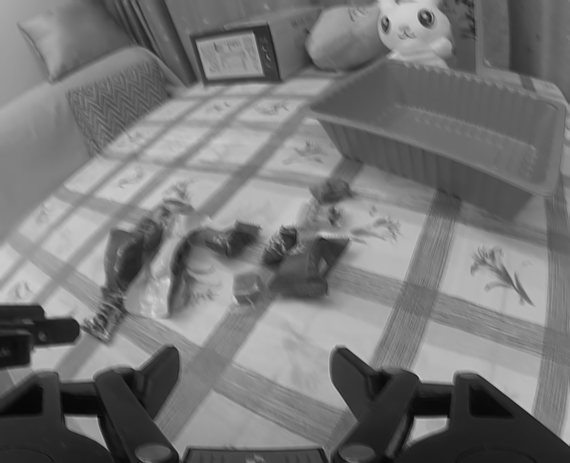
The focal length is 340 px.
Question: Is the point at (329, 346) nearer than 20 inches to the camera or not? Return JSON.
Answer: {"value": true}

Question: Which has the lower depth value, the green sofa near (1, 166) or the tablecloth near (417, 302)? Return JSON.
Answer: {"value": "tablecloth"}

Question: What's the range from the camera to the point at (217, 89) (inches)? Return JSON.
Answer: {"value_in": 27.1}

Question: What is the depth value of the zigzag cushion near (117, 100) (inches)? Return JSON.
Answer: {"value_in": 46.8}

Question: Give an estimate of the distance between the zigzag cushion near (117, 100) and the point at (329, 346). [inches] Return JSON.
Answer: {"value_in": 52.1}

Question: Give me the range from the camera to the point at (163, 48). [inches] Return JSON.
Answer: {"value_in": 55.0}

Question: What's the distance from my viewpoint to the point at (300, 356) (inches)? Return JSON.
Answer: {"value_in": 9.0}

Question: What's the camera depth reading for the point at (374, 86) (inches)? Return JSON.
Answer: {"value_in": 17.2}

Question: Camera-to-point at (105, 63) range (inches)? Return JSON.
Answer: {"value_in": 48.8}

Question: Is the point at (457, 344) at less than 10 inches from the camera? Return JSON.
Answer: {"value": true}

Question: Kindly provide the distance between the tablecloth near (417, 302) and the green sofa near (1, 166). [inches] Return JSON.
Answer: {"value_in": 58.4}

